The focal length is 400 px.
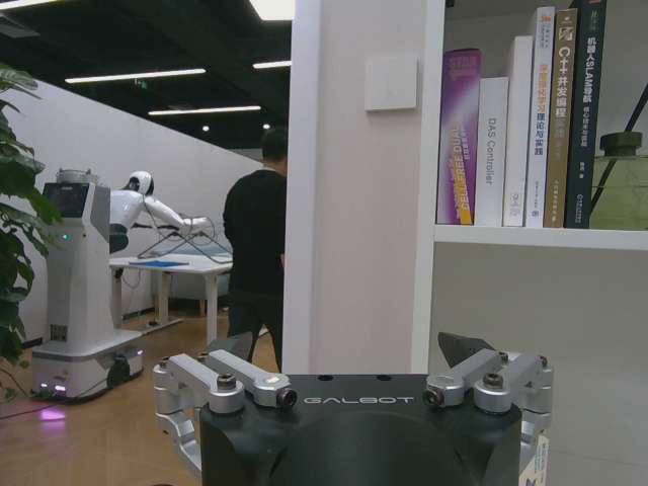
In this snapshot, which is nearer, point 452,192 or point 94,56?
point 452,192

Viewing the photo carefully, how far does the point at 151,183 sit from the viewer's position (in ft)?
9.573

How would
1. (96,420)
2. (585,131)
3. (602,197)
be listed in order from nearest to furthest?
(585,131)
(602,197)
(96,420)

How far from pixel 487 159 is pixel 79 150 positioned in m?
3.923

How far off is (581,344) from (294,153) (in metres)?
0.561

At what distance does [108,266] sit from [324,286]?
2.171 m

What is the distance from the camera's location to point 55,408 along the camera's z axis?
2.227 metres

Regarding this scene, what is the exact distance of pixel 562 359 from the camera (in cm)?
60.4

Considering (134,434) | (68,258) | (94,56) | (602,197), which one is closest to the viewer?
(602,197)

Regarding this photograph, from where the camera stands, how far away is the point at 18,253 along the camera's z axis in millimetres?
1818

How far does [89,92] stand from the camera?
22.070 ft

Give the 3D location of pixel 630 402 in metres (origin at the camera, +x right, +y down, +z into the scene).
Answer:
(0.454, 0.229, 0.581)

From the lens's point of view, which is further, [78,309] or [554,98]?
[78,309]

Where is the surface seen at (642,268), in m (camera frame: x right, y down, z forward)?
(0.462, 0.031, 0.568)

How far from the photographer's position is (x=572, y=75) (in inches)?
16.65

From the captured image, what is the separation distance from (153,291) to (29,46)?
4.660 m

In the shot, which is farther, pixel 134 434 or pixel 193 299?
pixel 193 299

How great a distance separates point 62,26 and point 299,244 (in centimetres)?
689.8

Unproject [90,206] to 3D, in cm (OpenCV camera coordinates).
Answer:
(-132.9, -23.8, 227.4)

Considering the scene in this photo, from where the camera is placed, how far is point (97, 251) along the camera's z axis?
2.349 meters

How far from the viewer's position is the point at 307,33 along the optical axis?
698 millimetres

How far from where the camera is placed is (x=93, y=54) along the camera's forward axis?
617.8cm

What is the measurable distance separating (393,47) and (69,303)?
2.328m
